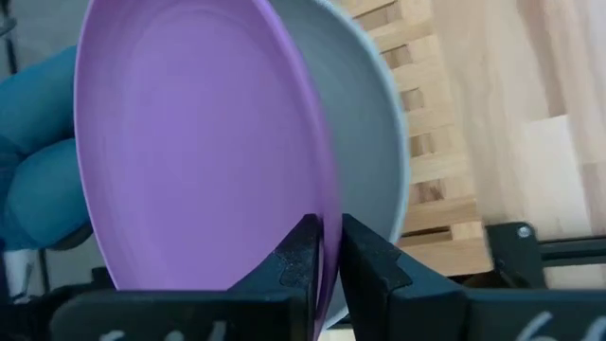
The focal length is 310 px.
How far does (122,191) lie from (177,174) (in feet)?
0.18

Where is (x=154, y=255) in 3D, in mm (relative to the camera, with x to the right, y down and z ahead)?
(-95, 53, 198)

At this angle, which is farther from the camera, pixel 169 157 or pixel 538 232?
pixel 538 232

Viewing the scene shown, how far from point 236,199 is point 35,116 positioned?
0.81 metres

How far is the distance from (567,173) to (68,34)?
7.426ft

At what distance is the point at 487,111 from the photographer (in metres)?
0.31

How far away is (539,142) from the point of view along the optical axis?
298 mm

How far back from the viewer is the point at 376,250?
76mm

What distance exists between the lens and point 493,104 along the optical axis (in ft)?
1.02

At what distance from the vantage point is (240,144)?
0.15 metres

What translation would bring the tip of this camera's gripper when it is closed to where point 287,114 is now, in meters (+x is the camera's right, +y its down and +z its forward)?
(-0.016, -0.042, 0.013)

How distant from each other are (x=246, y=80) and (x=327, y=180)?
0.237 ft

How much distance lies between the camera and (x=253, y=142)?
140 mm

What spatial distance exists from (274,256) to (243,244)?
0.278ft

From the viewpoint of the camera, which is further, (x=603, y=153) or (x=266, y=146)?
(x=603, y=153)

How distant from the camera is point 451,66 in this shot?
1.055 ft

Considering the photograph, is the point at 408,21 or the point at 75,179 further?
the point at 75,179

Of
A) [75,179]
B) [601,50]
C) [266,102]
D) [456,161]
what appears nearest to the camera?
[266,102]

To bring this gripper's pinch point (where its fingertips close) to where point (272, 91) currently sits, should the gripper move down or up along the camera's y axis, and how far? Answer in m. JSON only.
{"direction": "up", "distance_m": 0.052}

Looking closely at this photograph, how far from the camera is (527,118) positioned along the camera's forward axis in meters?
0.30

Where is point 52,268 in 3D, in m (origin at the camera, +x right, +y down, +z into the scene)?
(-1.437, 0.550, 1.756)

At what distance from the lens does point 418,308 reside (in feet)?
0.17

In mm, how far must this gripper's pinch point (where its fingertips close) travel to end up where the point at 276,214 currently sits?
35

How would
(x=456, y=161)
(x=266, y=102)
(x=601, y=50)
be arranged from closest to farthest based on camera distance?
(x=266, y=102) < (x=456, y=161) < (x=601, y=50)

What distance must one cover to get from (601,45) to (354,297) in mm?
357

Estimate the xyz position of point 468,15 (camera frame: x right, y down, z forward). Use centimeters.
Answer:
(17.2, -16.3, 31.4)

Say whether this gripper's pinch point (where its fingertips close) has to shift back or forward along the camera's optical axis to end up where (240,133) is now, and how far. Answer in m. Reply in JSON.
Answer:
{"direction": "forward", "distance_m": 0.036}
